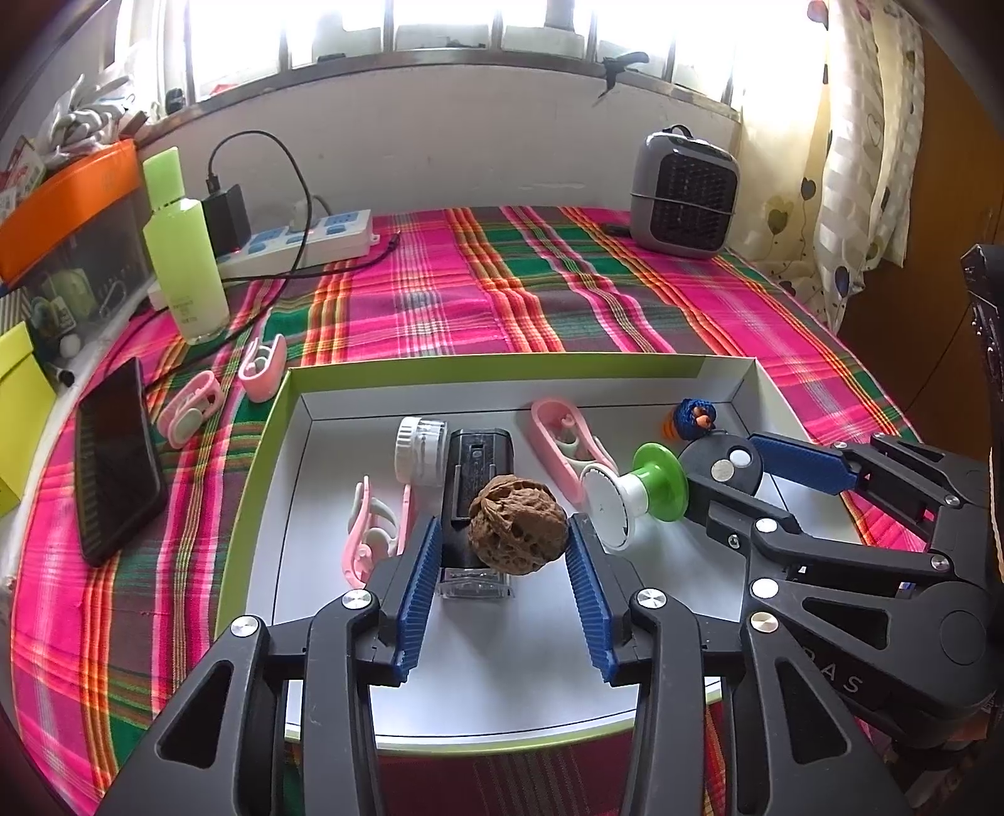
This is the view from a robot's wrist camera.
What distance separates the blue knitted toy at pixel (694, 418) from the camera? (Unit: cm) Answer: Depth: 16.4 cm.
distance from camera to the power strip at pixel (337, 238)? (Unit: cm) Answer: About 29.5 cm.
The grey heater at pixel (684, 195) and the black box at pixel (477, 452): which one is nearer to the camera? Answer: Pretty sure it's the black box.
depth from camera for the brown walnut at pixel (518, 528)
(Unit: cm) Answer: The depth is 10.3 cm.
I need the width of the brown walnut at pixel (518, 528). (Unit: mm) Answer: Approximately 27 mm.
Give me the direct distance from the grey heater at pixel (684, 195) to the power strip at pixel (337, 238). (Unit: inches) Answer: 13.2 in or so.
